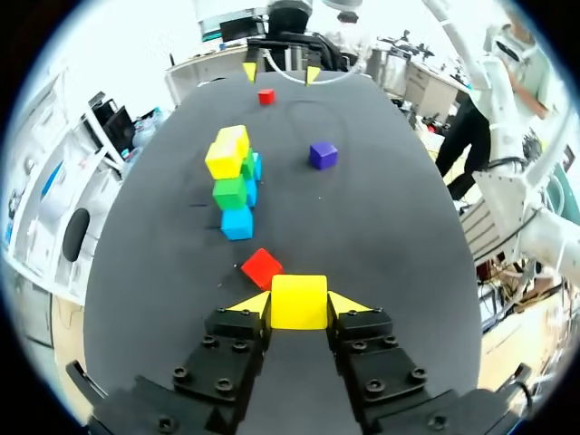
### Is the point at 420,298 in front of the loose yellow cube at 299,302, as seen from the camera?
no

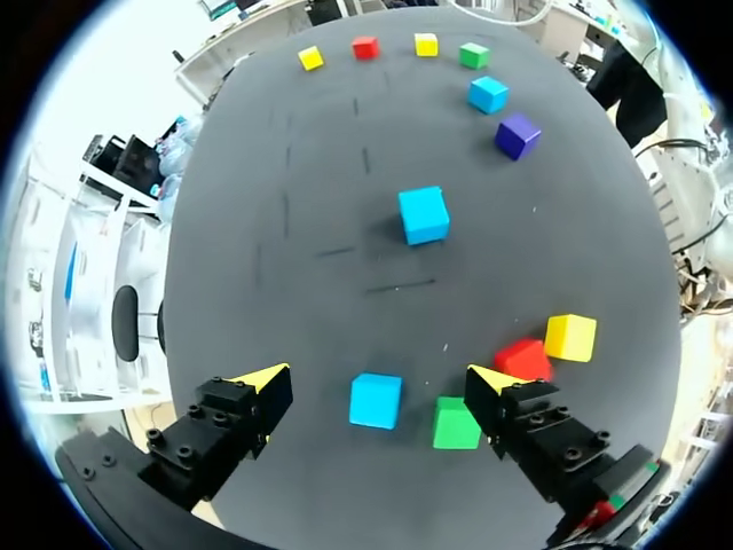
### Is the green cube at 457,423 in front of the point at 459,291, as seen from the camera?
yes

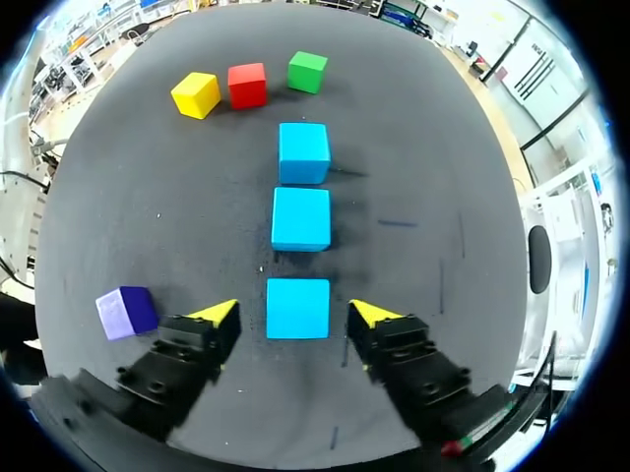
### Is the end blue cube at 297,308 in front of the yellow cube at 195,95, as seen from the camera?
yes

